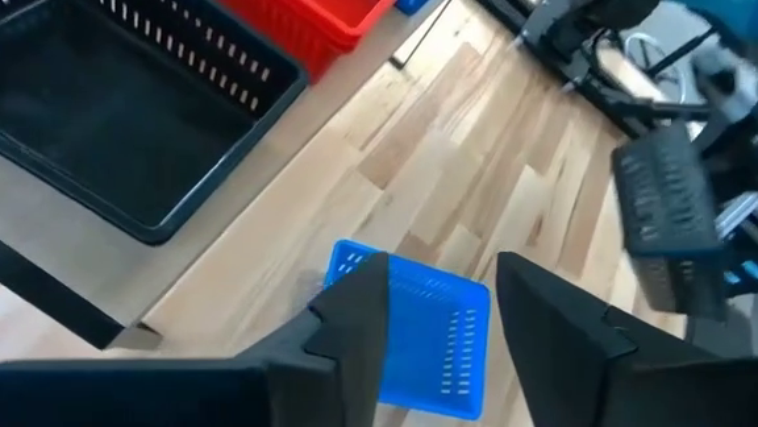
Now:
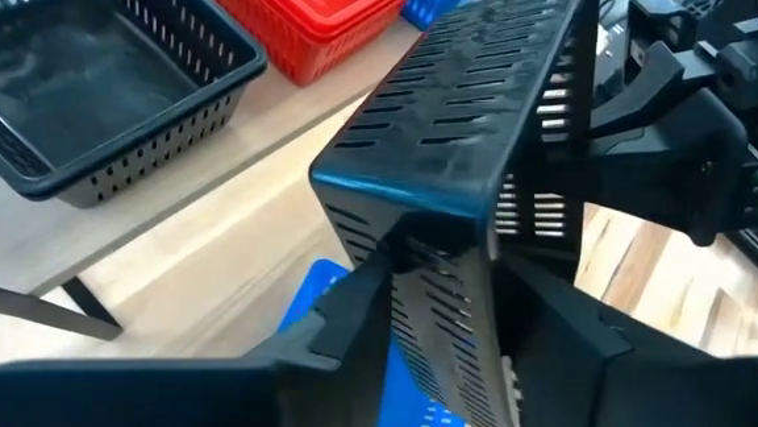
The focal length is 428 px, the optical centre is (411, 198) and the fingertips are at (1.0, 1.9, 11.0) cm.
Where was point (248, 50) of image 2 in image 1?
[289, 70]
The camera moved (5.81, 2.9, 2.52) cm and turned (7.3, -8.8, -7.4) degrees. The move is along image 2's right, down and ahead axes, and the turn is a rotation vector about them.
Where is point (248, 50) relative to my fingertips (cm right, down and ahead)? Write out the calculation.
In image 1: (289, 70)
Lens distortion: small
With the camera's turn undone = (289, 70) rotated by (-7.3, 8.8, 7.4) degrees = (373, 121)
Parallax in x = 373 − 248 = 125 px
Pixels from centre = 373 − 411 = -38 px
Depth = (focal length × move right − pixels from centre × move ahead) / parallax = (428 × 5.81 − (-38) × 2.52) / 125 = (2486.68 − (-95.76)) / 125 = 2582.44 / 125 = 20.7 cm
Right of the camera = (x − centre x) × depth / focal length = (248 − 411) × 20.7 / 428 = -7.9 cm
Down from the camera = (y − centre y) × depth / focal length = (50 − 198) × 20.7 / 428 = -7.2 cm
Offset = (right, down, depth) − fingertips = (-7.9, -7.2, 20.7) − (1.0, 1.9, 11.0) = (-8.9, -9.1, 9.7) cm
Between the fingers? no
